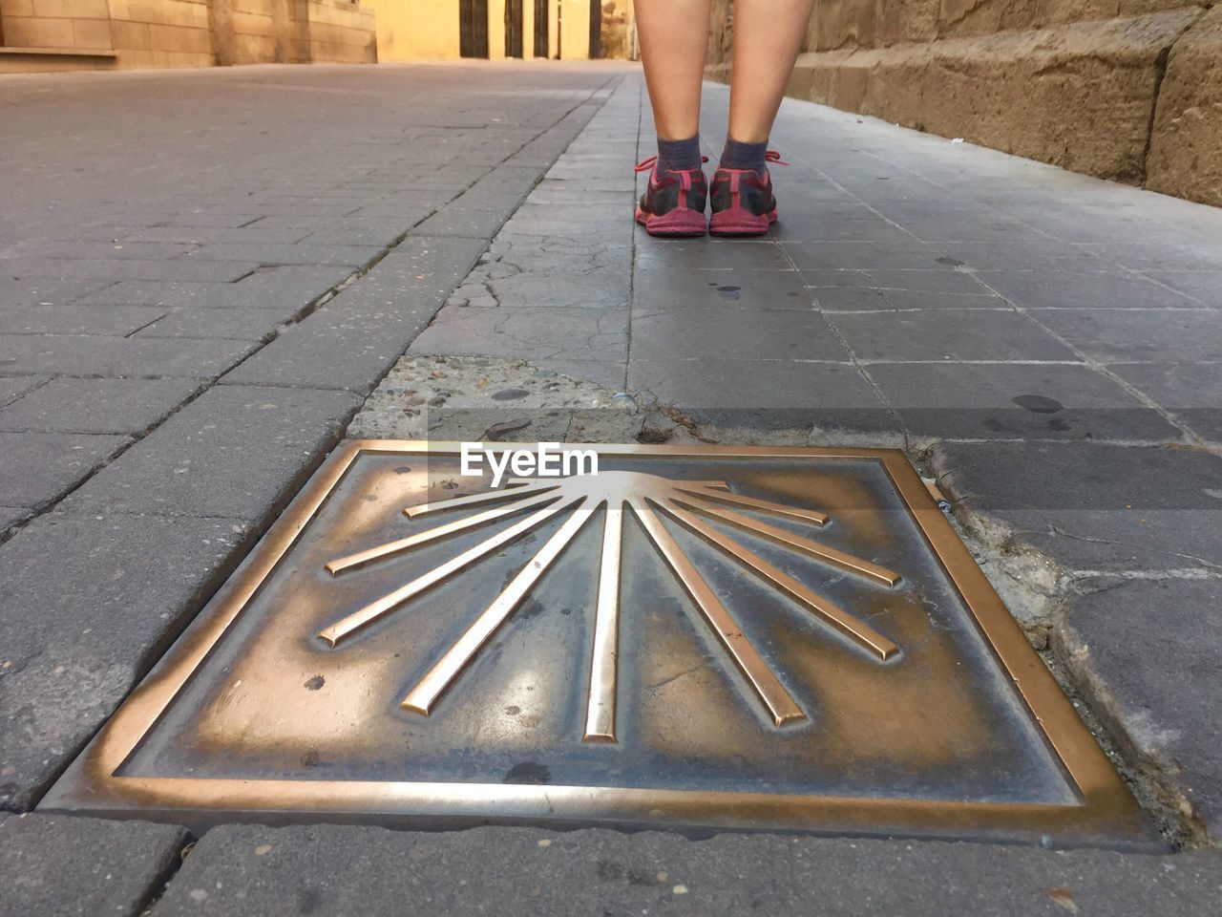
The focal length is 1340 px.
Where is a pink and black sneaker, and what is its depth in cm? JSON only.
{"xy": [743, 201], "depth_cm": 174.3}
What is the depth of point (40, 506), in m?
0.946
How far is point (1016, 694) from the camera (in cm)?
80.0
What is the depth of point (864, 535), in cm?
94.3
